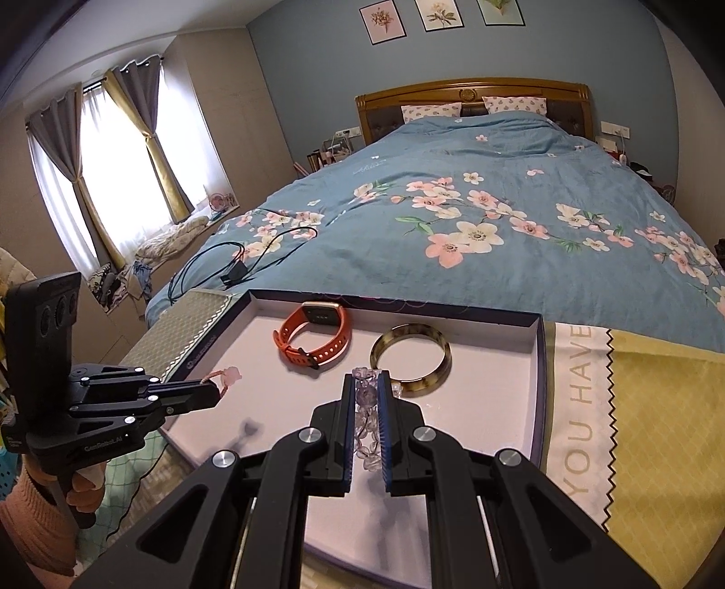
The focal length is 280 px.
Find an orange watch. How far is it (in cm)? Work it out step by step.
Pixel: (313, 311)
Opposite edges: (288, 360), (343, 307)
Span in the image = sqrt((343 - 288)^2 + (360 - 307)^2) = 76 px
Actual span: about 6.7 cm
Distance = focal length * actual span / span in the image = 280 * 6.7 / 76 = 24.7 cm
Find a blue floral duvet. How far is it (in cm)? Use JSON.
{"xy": [499, 211], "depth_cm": 52.1}
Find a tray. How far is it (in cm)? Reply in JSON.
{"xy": [492, 399], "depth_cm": 16.9}
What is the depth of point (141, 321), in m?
1.55
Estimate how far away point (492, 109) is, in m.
1.31
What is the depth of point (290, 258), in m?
0.55
